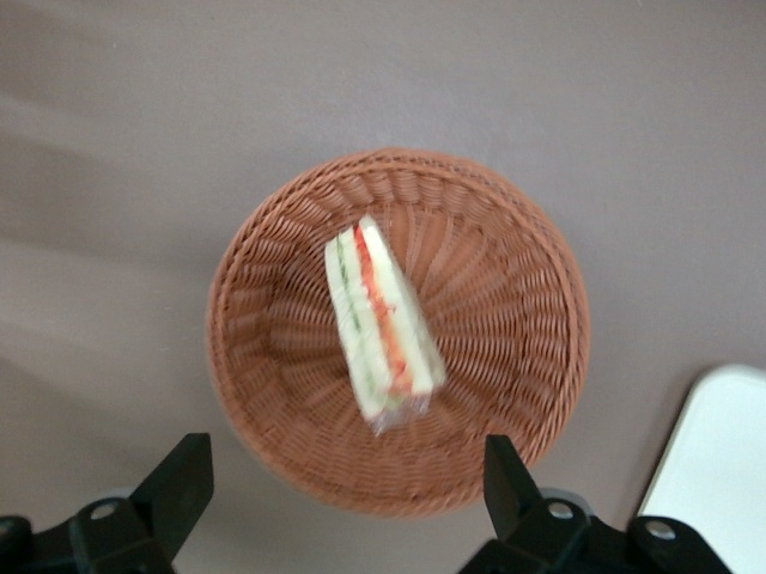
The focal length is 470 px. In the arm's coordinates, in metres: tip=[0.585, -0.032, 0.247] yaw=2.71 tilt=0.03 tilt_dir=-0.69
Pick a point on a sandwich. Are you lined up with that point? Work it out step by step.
Sandwich: at (380, 329)
Spot straight below the gripper: (372, 339)
Gap right in the picture ~ 0.004 m
Gap up in the picture ~ 0.005 m
Picture right, in the arm's axes = (cos(yaw), sin(yaw)) = (cos(2.71), sin(2.71)) = (-0.908, 0.418)
Picture up, in the arm's axes = (-sin(yaw), cos(yaw)) = (-0.418, -0.908)
Move = gap right * picture right + gap up * picture up = 0.004 * (-0.908, 0.418) + 0.005 * (-0.418, -0.908) = (-0.006, -0.003) m
Target = tip + move = (0.585, -0.032) + (-0.006, -0.003) = (0.579, -0.035) m
Length of the move = sqrt((-0.006)**2 + (-0.003)**2) = 0.007 m
Lined up (within 0.02 m)? 0.007 < 0.02, so yes
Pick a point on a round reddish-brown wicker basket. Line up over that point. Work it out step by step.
Round reddish-brown wicker basket: at (503, 360)
Spot straight below the gripper: (372, 339)
Gap right in the picture ~ 0.106 m
Gap up in the picture ~ -0.044 m
Picture right, in the arm's axes = (cos(yaw), sin(yaw)) = (cos(2.71), sin(2.71)) = (-0.908, 0.418)
Picture up, in the arm's axes = (-sin(yaw), cos(yaw)) = (-0.418, -0.908)
Move = gap right * picture right + gap up * picture up = 0.106 * (-0.908, 0.418) + (-0.044) * (-0.418, -0.908) = (-0.078, 0.084) m
Target = tip + move = (0.585, -0.032) + (-0.078, 0.084) = (0.507, 0.052) m
Length of the move = sqrt((-0.078)**2 + 0.084**2) = 0.115 m
Lined up already (within 0.02 m)? 0.115 >= 0.02, so no
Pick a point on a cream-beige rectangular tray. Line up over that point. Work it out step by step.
Cream-beige rectangular tray: at (718, 468)
Spot straight below the gripper: (372, 339)
Gap right in the picture ~ 0.312 m
Gap up in the picture ~ -0.154 m
Picture right, in the arm's axes = (cos(yaw), sin(yaw)) = (cos(2.71), sin(2.71)) = (-0.908, 0.418)
Picture up, in the arm's axes = (-sin(yaw), cos(yaw)) = (-0.418, -0.908)
Move = gap right * picture right + gap up * picture up = 0.312 * (-0.908, 0.418) + (-0.154) * (-0.418, -0.908) = (-0.219, 0.270) m
Target = tip + move = (0.585, -0.032) + (-0.219, 0.270) = (0.366, 0.238) m
Length of the move = sqrt((-0.219)**2 + 0.270**2) = 0.348 m
Lined up already (within 0.02 m)? 0.348 >= 0.02, so no
